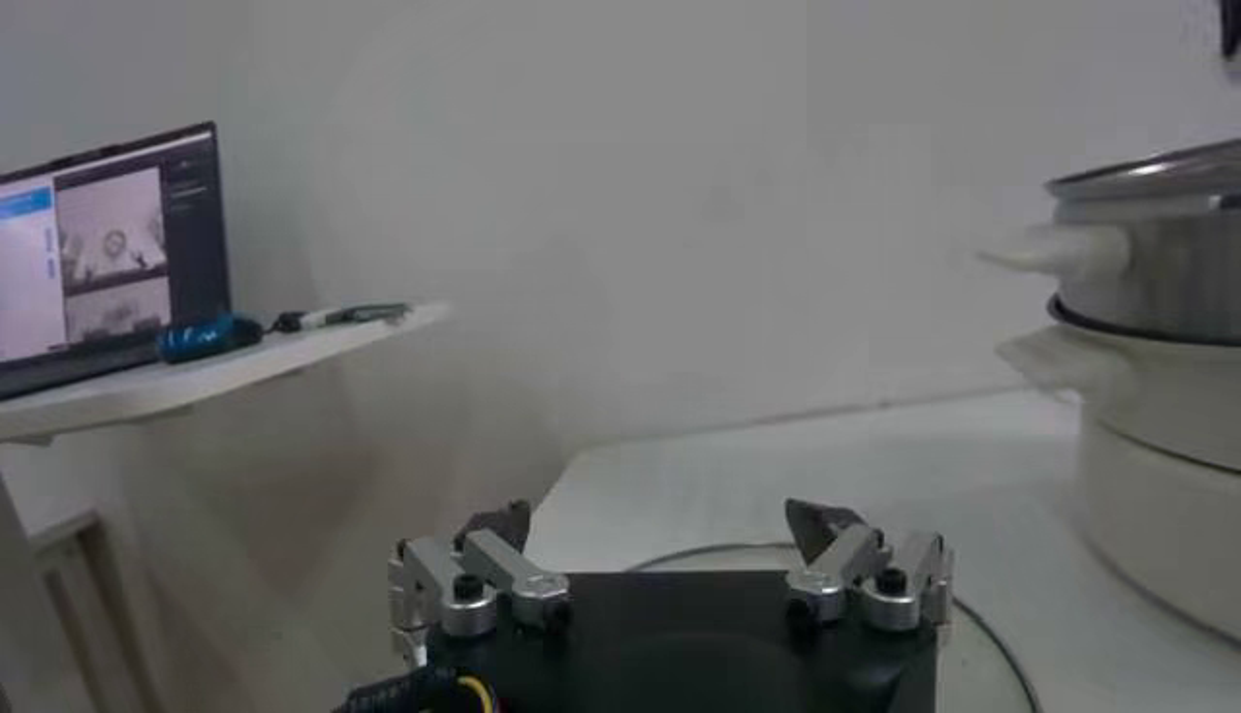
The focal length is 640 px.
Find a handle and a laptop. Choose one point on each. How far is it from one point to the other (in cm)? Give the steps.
Handle: pixel (1079, 252), depth ≈ 30.0 cm
Laptop: pixel (113, 258), depth ≈ 73.0 cm
Offset across the image ≈ 81.3 cm
Depth offset = 73.0 - 30.0 = 43.0 cm
Total distance = sqrt(offset across the image^2 + depth offset^2) = sqrt(81.3^2 + 43.0^2) = 92.0 cm
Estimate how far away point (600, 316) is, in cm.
75.0
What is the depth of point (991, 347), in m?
0.664
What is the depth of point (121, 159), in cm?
73.7
